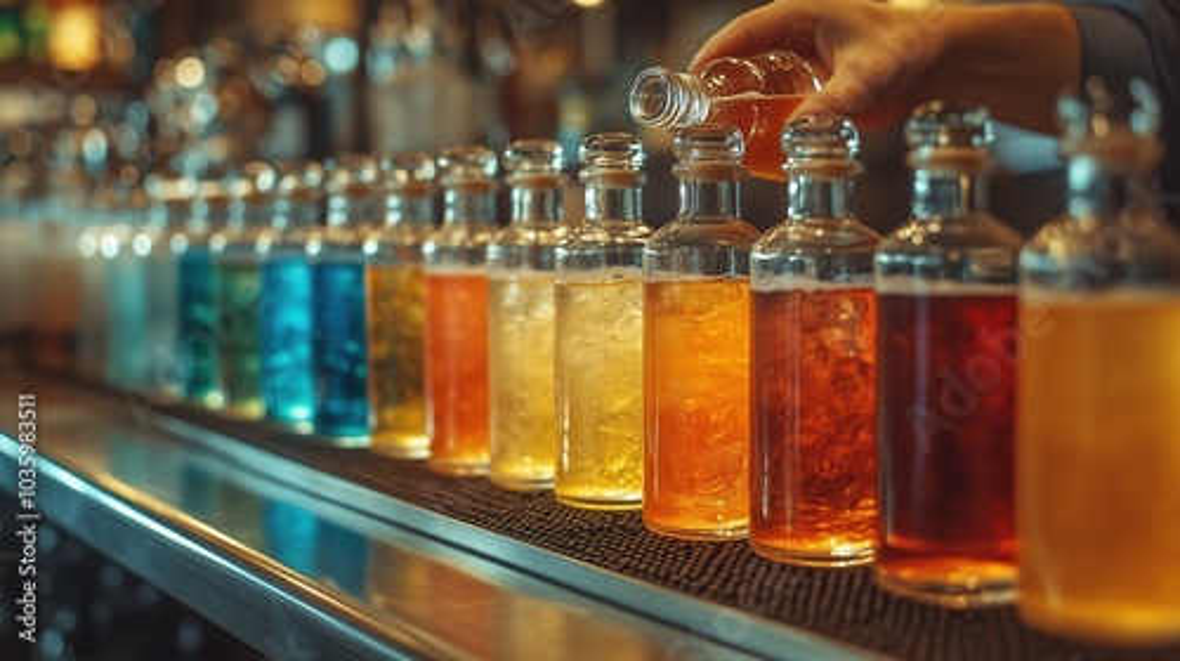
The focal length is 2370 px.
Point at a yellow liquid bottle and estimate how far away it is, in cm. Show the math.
Position in the image: (600, 336)
Opposite edges: (595, 506), (610, 133)
Span in the image = √((610 - 595)² + (506 - 133)²) = 373 px
True span ≈ 16.5 cm
Distance from the camera = focal length · true span / span in the image = 2370 · 16.5 / 373 = 104.8 cm
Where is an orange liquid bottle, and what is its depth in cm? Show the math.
Position in the image: (813, 360)
Opposite edges: (813, 563), (817, 119)
Span in the image = √((817 - 813)² + (563 - 119)²) = 444 px
True span ≈ 17.3 cm
Distance from the camera = focal length · true span / span in the image = 2370 · 17.3 / 444 = 92.3 cm
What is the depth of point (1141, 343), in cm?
76.2
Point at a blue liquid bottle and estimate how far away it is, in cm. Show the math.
Position in the image: (343, 303)
Opposite edges: (341, 442), (345, 156)
Span in the image = √((345 - 341)² + (442 - 156)²) = 286 px
True span ≈ 15.8 cm
Distance from the camera = focal length · true span / span in the image = 2370 · 15.8 / 286 = 130.9 cm
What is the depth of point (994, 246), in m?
0.85
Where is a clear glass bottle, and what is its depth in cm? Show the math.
Position in the image: (945, 376)
Opposite edges: (945, 107), (945, 603)
Span in the image = 603 - 107 = 496 px
True span ≈ 17.8 cm
Distance from the camera = focal length · true span / span in the image = 2370 · 17.8 / 496 = 85.1 cm
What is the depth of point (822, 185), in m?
0.93
